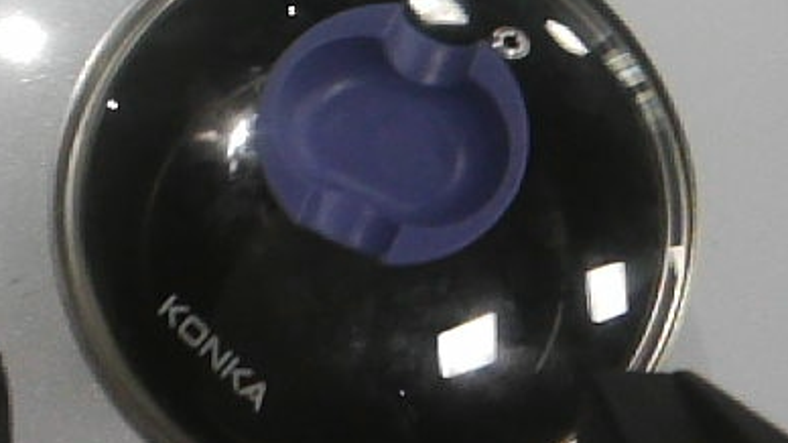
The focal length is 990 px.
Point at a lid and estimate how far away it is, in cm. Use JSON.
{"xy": [374, 183], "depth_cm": 22.4}
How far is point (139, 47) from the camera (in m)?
0.281
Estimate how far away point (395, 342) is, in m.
0.250
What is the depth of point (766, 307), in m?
0.355
